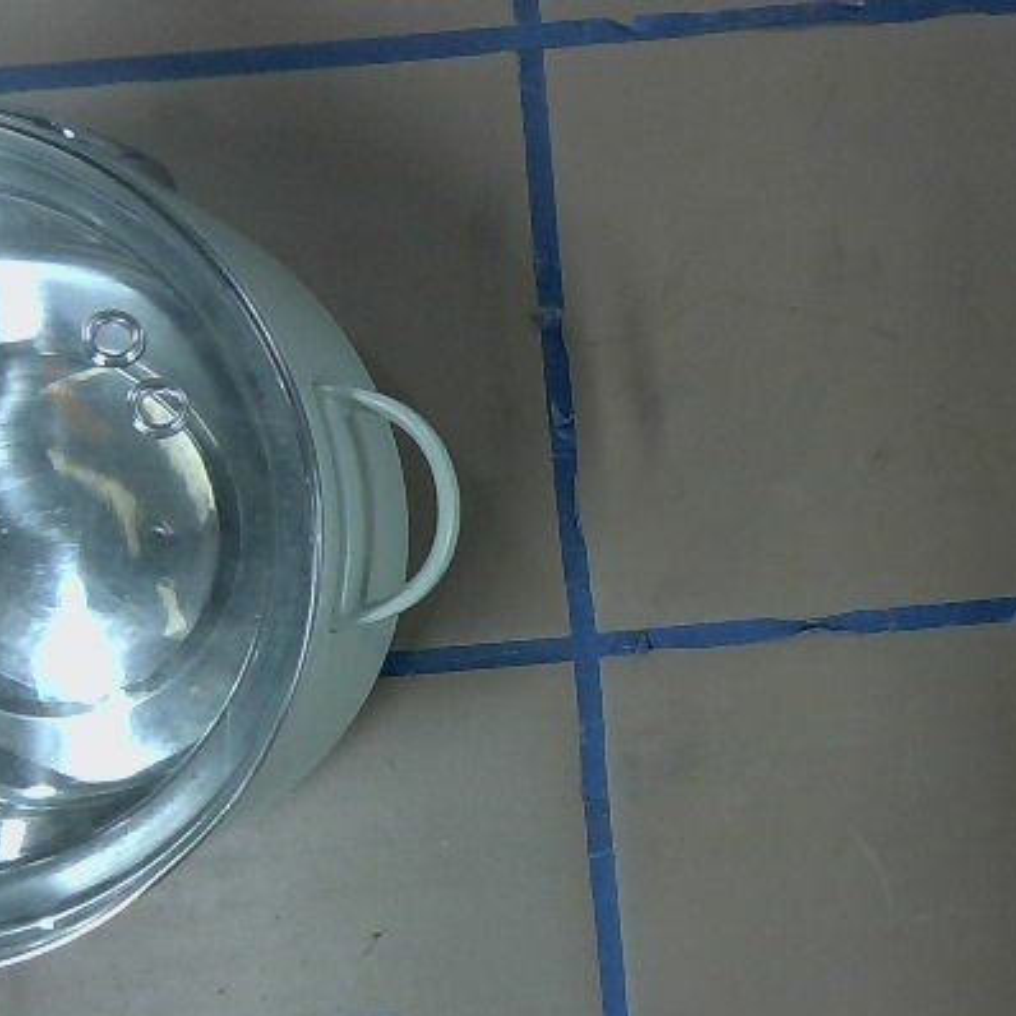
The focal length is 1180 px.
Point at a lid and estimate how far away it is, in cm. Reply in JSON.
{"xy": [82, 491], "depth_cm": 40.3}
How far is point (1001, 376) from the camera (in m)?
0.469
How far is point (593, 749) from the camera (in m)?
0.474
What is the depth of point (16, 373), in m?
0.394
